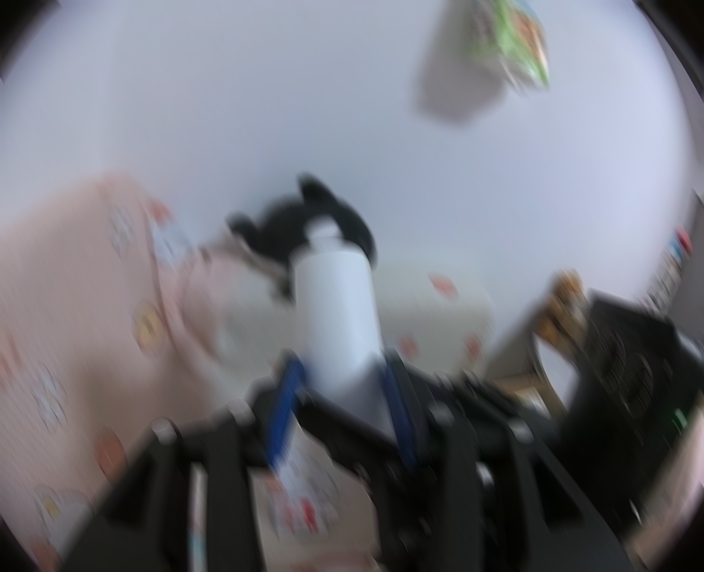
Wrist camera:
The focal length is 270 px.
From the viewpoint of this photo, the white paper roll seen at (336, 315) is 13 cm away.
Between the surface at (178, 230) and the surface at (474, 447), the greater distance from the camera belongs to the surface at (178, 230).
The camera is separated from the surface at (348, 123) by 38 cm.
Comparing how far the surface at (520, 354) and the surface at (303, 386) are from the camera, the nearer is the surface at (303, 386).
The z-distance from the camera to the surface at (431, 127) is 40 cm.
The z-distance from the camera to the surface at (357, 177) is 43 cm.
